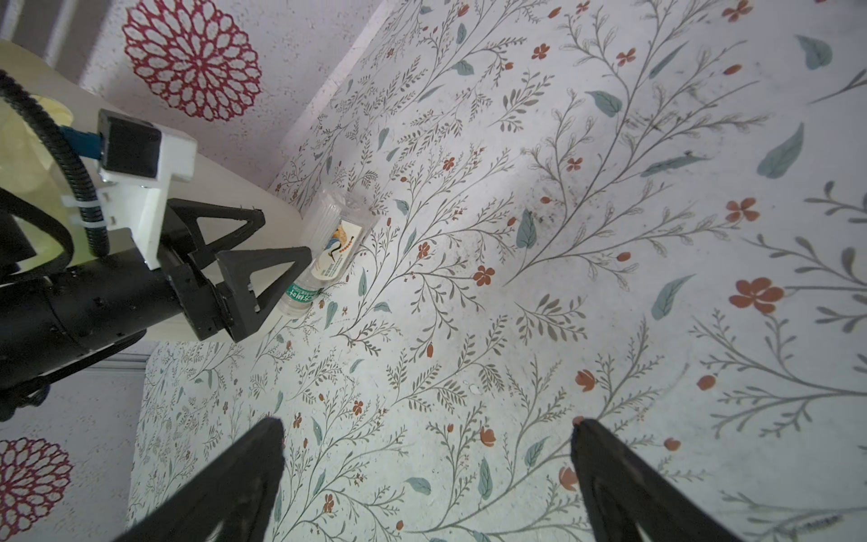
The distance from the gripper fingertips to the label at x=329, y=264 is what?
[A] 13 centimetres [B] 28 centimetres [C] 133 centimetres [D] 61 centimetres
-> B
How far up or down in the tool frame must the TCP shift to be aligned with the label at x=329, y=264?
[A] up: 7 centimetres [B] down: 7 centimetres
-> B
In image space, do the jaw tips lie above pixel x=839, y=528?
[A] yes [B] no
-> A
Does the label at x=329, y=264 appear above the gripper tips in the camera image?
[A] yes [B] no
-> A
